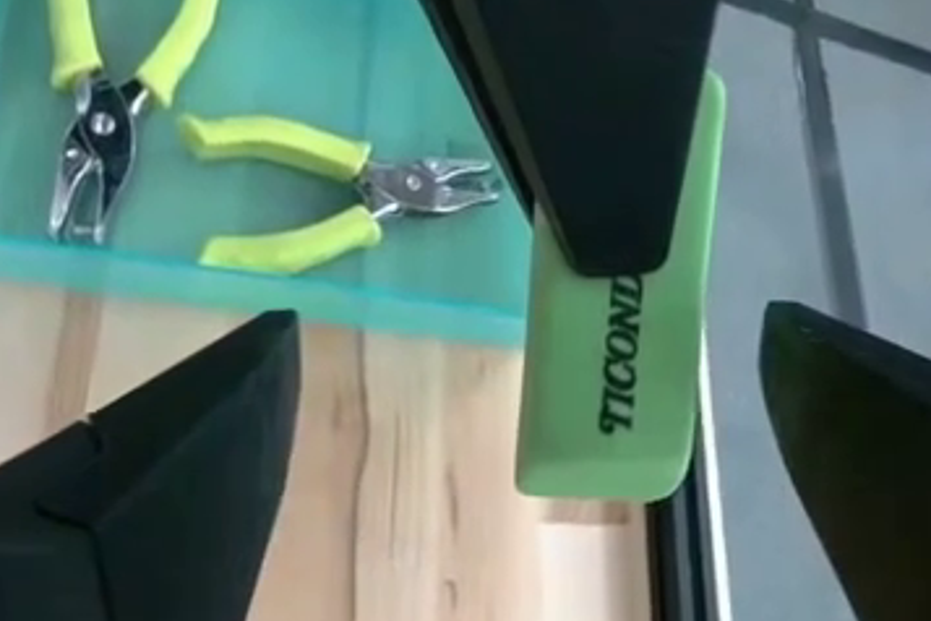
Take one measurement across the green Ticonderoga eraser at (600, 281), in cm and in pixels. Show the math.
True size ~ 2.1 cm
Edges: (533, 276), (704, 291)
Apparent size = sqrt((704 - 533)**2 + (291 - 276)**2) = 172 px
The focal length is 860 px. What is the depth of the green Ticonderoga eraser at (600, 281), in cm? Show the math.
Depth = focal length * true size / apparent size = 860 * 2.1 / 172 = 10.5 cm
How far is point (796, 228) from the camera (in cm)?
168.7
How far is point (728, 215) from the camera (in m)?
1.620
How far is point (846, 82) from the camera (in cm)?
191.2
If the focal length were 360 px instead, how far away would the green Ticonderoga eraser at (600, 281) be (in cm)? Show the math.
Depth = focal length * true size / apparent size = 360 * 2.1 / 172 = 4.4 cm
